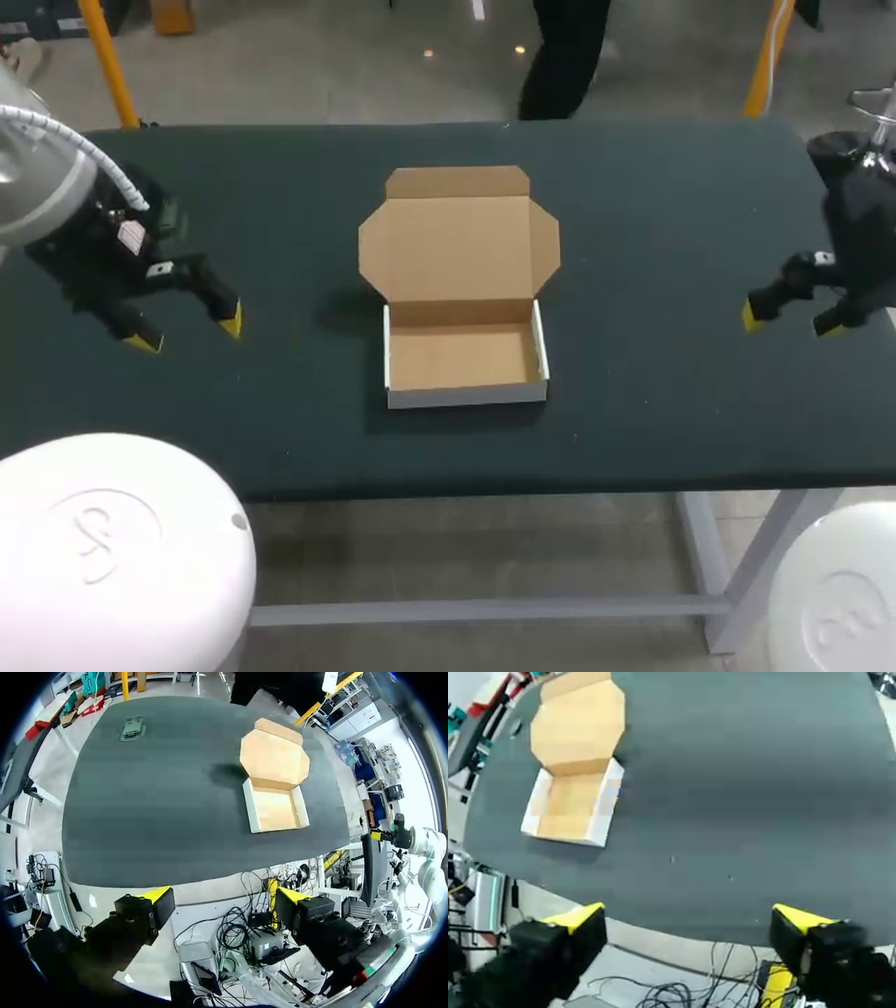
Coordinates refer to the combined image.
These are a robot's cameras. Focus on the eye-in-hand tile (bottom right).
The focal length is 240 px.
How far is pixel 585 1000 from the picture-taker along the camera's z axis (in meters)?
0.946

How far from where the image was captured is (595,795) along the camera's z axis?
0.418 meters

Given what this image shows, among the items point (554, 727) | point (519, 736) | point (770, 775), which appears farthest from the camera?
point (519, 736)

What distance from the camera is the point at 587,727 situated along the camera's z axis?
37.0 centimetres

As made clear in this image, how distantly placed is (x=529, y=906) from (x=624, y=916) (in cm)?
150.8

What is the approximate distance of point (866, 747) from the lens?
266mm

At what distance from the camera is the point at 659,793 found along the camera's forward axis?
0.373 m

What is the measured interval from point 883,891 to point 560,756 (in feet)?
1.917

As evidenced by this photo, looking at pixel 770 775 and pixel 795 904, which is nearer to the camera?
pixel 795 904

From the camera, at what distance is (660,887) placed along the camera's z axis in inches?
13.23

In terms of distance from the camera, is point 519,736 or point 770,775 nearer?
point 770,775

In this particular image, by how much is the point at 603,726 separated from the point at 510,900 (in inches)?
70.72

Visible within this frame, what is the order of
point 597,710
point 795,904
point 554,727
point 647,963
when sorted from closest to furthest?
point 795,904 < point 597,710 < point 554,727 < point 647,963

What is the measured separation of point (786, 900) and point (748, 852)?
8.1 centimetres

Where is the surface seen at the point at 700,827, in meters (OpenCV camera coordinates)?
(0.039, -0.017, 0.336)

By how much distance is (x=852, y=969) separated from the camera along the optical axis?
0.048m

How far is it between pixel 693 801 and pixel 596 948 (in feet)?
0.911

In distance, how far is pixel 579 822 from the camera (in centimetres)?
41.7

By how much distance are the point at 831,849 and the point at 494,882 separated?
1956 mm

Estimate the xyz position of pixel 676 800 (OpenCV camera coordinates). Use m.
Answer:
(0.006, -0.060, 0.361)

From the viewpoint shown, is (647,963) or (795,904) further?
(647,963)

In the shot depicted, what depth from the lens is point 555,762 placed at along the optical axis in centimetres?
42.3

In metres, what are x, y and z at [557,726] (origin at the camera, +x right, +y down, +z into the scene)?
(-0.228, -0.214, 0.395)
